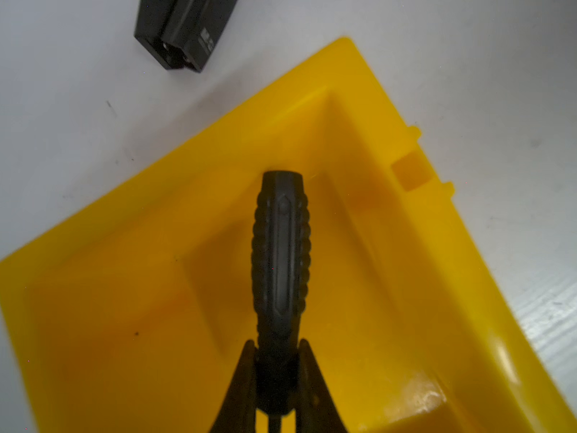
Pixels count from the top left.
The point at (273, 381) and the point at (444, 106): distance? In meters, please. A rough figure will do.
The actual distance between the point at (273, 381) and the point at (444, 106) is close to 0.14 m.
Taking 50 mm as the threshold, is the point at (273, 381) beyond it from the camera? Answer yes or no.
Yes
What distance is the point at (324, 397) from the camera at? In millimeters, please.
Along the camera's viewing axis, the point at (324, 397) is 62 mm out.
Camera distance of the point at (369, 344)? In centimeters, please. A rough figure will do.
The distance between the lens and the point at (369, 344) is 13 cm.
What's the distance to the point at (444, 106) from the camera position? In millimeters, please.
The estimated depth of the point at (444, 106) from the camera is 129 mm.
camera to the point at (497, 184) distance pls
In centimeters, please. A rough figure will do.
The point at (497, 184) sits 12 cm from the camera.
